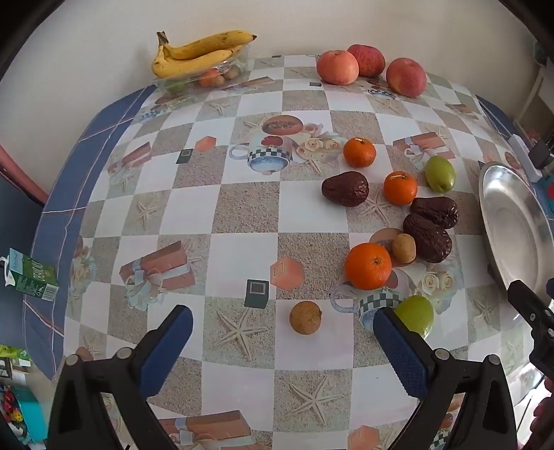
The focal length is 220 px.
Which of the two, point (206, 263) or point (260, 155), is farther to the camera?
point (260, 155)

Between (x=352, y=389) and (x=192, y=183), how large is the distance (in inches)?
10.41

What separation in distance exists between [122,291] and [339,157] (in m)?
0.286

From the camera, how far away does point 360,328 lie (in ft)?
0.509

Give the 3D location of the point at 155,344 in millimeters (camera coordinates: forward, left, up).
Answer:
(68, 49, -47)

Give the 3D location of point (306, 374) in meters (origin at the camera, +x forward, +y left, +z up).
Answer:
(0.143, -0.023, -0.119)

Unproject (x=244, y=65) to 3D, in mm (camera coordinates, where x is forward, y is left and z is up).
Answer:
(346, 65, 322)

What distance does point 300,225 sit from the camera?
199 mm

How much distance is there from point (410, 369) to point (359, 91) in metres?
0.365

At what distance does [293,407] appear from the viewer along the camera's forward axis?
0.130 metres

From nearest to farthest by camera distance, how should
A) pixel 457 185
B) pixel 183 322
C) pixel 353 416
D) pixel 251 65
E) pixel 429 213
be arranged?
pixel 183 322 < pixel 353 416 < pixel 429 213 < pixel 457 185 < pixel 251 65

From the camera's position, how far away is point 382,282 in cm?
14.7

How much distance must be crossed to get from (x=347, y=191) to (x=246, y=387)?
19.0cm

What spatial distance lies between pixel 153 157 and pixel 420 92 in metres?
0.441

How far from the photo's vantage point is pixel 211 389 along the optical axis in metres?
0.142

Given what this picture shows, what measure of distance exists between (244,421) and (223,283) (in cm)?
12.8

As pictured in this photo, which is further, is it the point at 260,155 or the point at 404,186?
the point at 260,155

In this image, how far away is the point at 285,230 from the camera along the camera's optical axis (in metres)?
0.198

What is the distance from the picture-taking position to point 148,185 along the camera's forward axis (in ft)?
0.801

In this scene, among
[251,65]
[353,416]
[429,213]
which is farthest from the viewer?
[251,65]

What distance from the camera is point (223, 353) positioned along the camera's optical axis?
0.156 metres

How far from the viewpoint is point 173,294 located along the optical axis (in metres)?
0.182
